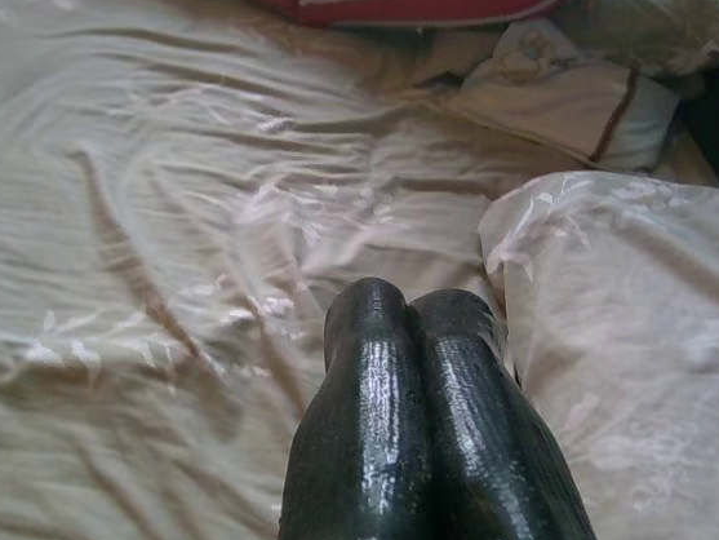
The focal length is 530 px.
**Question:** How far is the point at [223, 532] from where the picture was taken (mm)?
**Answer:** 328 mm

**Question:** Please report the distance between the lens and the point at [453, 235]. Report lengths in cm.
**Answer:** 56.1 cm

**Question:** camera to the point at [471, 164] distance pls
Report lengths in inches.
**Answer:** 25.7 in

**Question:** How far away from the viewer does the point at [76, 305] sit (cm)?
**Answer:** 42.3 cm

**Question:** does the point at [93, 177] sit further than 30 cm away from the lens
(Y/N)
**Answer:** Y

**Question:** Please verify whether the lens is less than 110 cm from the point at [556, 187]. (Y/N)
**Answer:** Y

